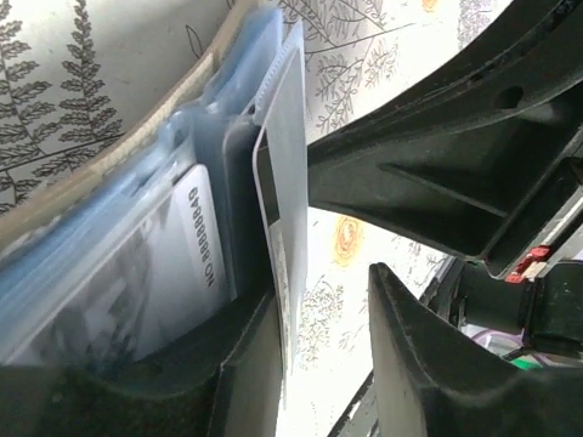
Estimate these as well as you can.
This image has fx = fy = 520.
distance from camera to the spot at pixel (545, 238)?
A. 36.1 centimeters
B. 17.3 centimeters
B.
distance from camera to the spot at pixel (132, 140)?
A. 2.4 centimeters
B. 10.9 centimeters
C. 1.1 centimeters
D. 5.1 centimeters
B.
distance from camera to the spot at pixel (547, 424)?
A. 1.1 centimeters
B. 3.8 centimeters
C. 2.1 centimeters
B.
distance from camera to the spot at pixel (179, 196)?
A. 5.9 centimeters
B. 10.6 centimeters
B.
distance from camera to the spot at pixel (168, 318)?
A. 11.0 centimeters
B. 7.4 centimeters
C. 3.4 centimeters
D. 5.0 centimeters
A.
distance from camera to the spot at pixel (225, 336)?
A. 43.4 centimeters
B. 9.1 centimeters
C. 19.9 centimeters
B.
